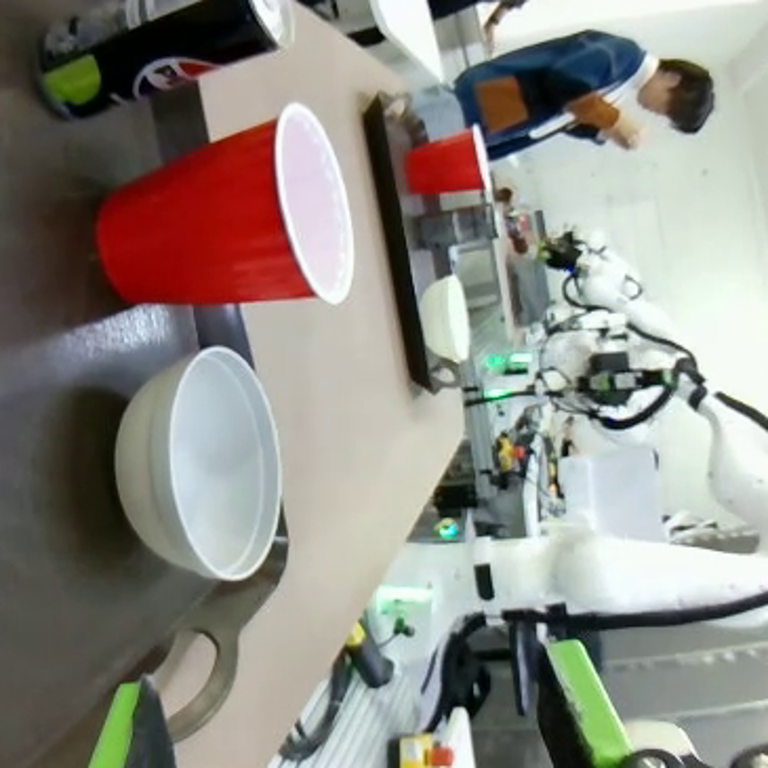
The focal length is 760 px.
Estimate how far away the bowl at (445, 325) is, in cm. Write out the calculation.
Actual size: about 10.9 cm
Edge pixels: (438, 280), (451, 361)
Size in the image = sqrt((451 - 438)^2 + (361 - 280)^2) = 82 px
Distance from the camera = focal length * actual size / size in the image = 760 * 10.9 / 82 = 101.0 cm
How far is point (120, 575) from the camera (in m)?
0.351
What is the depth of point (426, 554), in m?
1.147
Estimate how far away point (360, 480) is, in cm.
73.4
